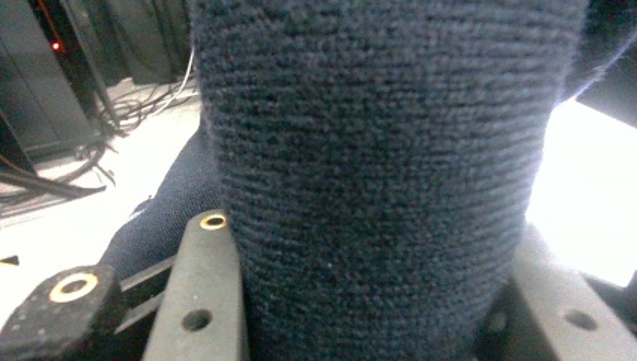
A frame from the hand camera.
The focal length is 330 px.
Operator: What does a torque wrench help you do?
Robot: It helps you tighten a bolt or nut to a set torque.
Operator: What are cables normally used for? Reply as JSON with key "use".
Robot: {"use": "carrying power or data"}
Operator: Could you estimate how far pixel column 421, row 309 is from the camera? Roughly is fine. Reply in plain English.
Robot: I'd estimate 6 centimetres.
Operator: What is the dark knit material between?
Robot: The gripper's jaws
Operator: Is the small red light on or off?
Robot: On
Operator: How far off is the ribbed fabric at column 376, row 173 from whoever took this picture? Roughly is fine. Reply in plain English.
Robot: Roughly 5 centimetres.
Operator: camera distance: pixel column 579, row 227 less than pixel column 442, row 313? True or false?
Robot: False.
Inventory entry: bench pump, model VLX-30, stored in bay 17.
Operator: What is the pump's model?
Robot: The pump's model is VLX-30.
